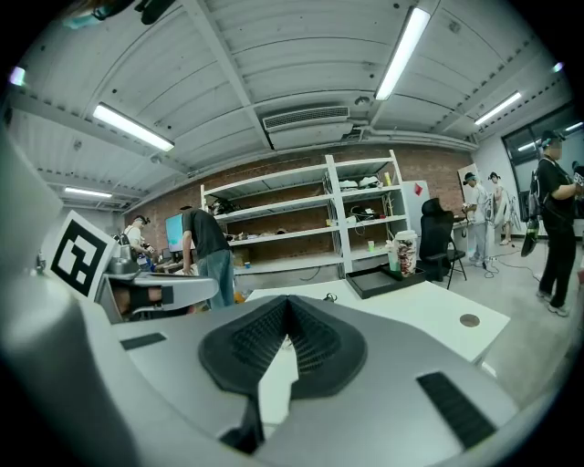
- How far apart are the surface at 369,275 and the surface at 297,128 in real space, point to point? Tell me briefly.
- My estimate is 2.17 m.
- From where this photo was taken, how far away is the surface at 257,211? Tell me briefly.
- 1.82 m from the camera.
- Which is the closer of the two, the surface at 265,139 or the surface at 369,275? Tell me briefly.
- The surface at 369,275 sits closer.
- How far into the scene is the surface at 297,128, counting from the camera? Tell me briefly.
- Somewhere near 1.81 m.
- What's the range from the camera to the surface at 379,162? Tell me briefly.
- The depth is 1.67 m.
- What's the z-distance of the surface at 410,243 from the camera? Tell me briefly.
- 0.45 m from the camera.
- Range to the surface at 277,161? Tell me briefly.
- Maybe 2.43 m.
